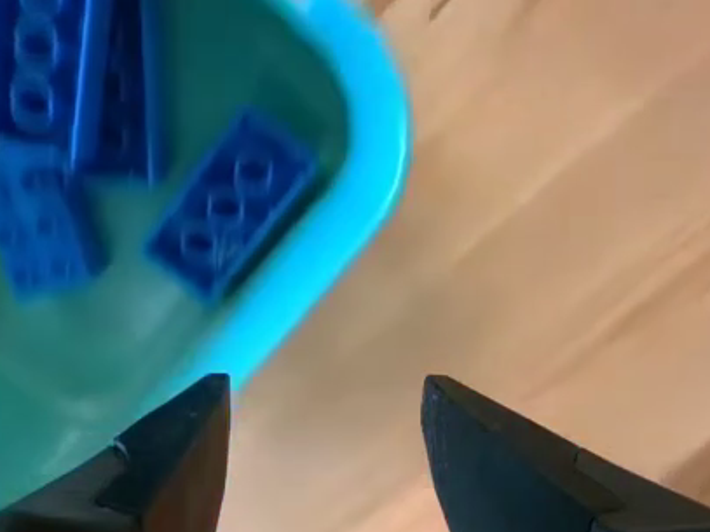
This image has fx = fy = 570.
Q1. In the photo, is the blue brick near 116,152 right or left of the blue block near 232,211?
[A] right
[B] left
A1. B

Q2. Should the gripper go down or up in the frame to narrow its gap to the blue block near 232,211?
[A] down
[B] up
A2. B

